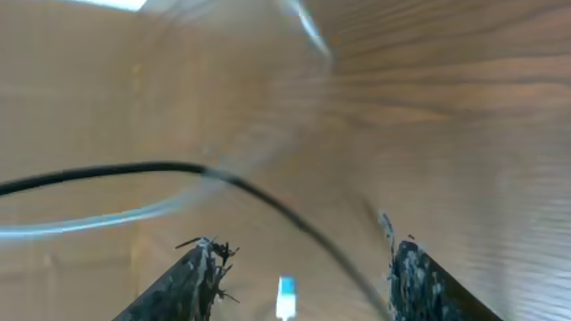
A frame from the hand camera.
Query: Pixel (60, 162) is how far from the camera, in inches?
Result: 35.4 inches
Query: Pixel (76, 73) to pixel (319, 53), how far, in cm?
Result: 74.1 centimetres
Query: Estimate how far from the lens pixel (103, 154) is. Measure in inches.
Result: 37.3 inches
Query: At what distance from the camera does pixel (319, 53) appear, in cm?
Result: 38.2 centimetres
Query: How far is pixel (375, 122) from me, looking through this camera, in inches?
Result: 12.7 inches
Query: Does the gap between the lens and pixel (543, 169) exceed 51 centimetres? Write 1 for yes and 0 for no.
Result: 0
